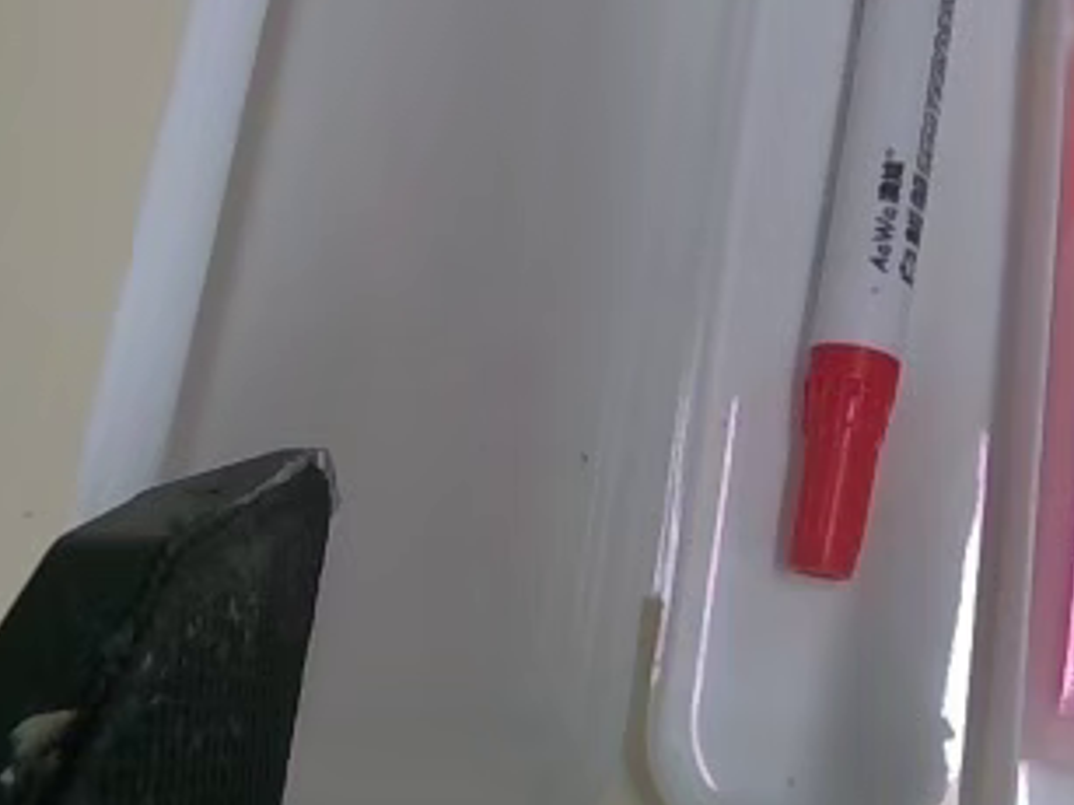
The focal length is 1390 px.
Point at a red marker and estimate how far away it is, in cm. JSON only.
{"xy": [883, 176], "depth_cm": 19.4}
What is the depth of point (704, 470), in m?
0.192
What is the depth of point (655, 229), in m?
0.193
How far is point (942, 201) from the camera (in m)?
0.200
